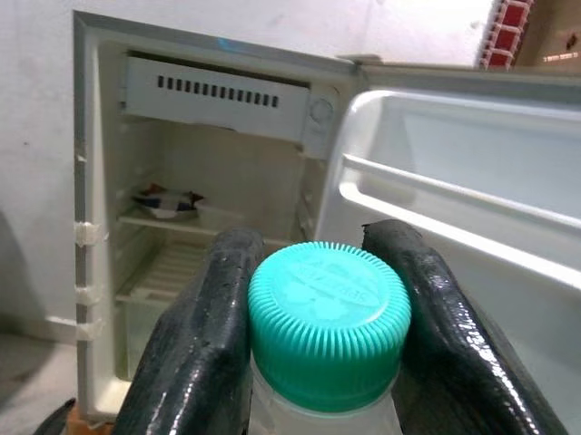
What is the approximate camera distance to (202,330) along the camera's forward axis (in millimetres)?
60

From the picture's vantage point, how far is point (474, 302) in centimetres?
6.6

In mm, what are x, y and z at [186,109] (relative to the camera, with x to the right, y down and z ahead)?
(-189, -194, 668)

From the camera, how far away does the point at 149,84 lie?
2.158 ft

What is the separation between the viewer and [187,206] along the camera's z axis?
76.6cm

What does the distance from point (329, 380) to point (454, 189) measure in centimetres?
34.7

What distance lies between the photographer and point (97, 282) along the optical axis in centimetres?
68.2

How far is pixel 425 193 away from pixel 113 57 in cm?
55.5

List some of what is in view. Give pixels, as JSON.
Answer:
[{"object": "clear bottle", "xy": [326, 412]}]

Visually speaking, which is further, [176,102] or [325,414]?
[176,102]

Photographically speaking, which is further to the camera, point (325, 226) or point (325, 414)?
point (325, 226)

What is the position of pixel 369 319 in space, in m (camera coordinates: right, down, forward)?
(0.014, 0.018, 0.063)

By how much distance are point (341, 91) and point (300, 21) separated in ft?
1.36

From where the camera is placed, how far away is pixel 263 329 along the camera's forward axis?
0.212ft

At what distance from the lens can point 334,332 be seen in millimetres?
61

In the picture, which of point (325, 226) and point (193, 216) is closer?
point (325, 226)

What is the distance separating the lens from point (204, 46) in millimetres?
574

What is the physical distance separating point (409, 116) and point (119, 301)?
0.68 m
